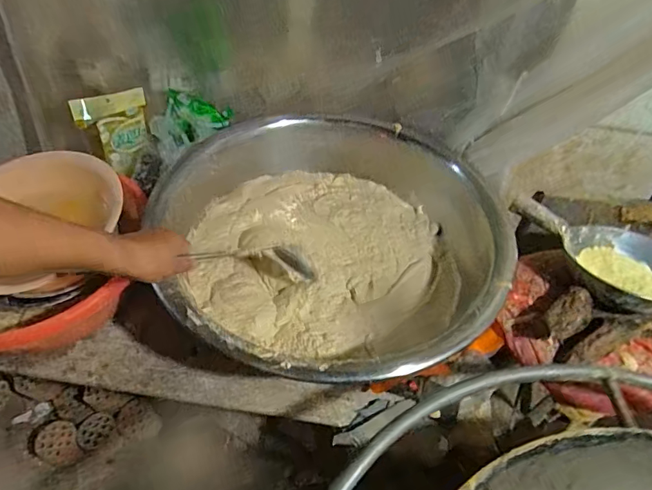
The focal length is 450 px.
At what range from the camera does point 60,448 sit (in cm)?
120.4

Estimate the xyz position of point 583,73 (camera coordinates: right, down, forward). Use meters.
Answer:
(0.440, -0.292, 0.776)

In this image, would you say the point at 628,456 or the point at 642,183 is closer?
the point at 628,456

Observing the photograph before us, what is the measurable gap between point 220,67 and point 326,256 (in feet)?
1.48

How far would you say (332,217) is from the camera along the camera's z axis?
927 mm

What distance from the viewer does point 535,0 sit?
755mm

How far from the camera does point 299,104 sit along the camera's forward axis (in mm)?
963

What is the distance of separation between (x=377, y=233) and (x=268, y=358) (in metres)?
0.41

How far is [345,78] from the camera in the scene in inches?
36.28

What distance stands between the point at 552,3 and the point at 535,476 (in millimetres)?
715

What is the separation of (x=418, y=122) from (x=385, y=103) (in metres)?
0.08

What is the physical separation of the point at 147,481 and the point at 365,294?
2.838 ft

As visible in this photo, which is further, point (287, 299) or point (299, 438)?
point (299, 438)

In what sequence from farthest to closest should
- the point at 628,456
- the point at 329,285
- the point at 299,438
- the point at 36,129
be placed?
1. the point at 299,438
2. the point at 36,129
3. the point at 329,285
4. the point at 628,456

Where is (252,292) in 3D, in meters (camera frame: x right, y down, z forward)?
(-0.125, 0.081, 0.774)

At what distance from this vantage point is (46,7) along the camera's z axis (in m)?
0.94

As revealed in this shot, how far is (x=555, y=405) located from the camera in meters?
0.81

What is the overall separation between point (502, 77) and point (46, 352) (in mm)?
919

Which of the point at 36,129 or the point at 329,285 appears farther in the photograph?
the point at 36,129

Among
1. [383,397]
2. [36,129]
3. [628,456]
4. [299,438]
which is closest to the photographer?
[628,456]

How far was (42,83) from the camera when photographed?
3.425ft

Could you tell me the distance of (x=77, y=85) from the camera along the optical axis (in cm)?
101.4

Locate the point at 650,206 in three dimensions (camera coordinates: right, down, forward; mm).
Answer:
(701, -83, 981)
